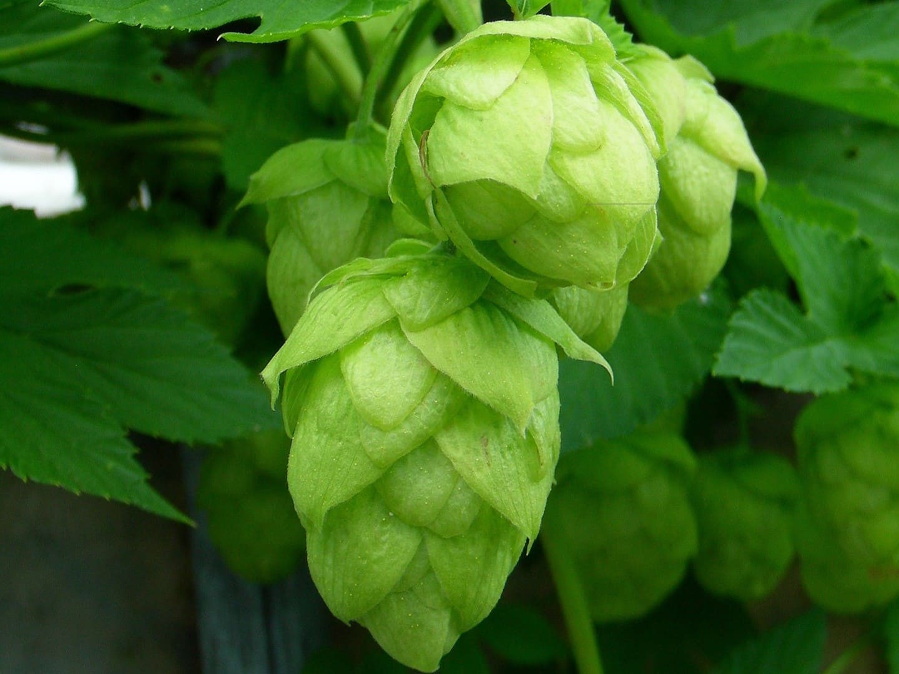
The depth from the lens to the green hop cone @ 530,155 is 14.9 centimetres.
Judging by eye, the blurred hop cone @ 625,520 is 26.2 centimetres from the camera.
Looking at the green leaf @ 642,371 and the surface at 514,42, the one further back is the green leaf @ 642,371.
